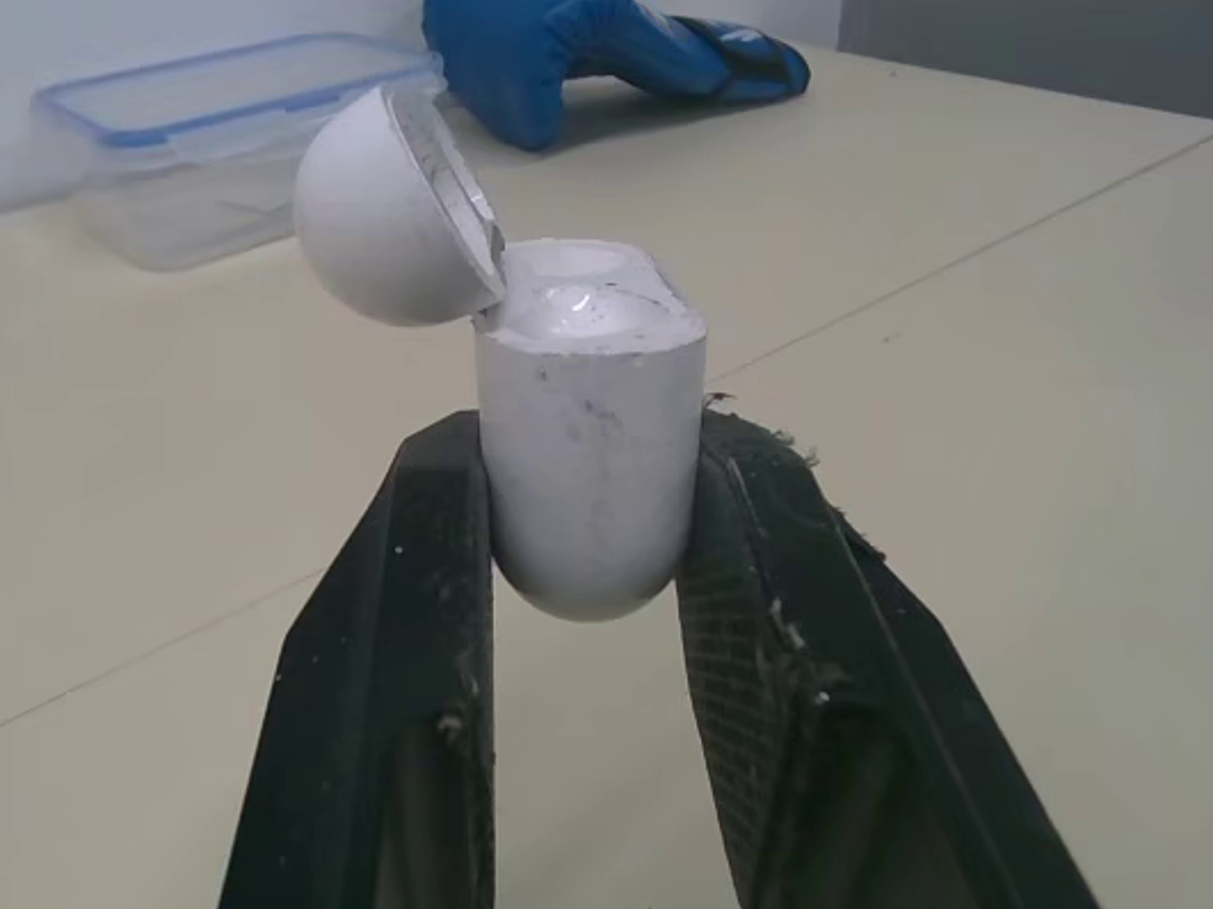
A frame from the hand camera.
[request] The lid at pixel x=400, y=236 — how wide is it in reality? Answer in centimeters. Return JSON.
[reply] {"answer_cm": 1.7}
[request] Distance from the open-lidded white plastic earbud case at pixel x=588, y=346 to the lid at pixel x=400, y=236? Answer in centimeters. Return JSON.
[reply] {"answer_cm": 1.8}
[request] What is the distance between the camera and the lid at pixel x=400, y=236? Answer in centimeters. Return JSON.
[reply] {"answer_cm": 7.4}
